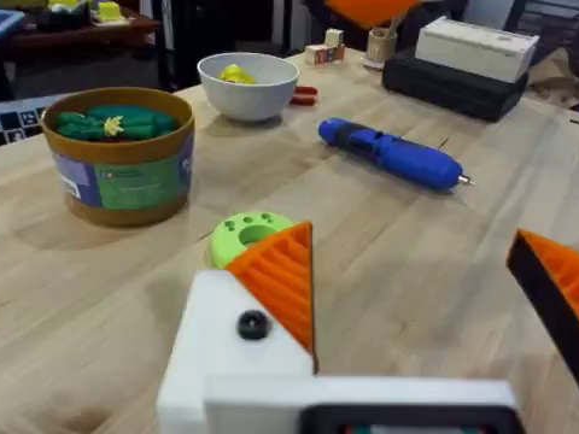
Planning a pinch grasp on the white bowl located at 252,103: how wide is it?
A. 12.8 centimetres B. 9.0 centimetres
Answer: A
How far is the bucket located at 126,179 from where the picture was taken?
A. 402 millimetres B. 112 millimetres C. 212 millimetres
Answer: A
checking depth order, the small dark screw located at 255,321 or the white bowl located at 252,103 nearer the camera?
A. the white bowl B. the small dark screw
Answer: B
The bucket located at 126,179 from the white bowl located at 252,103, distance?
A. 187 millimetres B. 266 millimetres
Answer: B
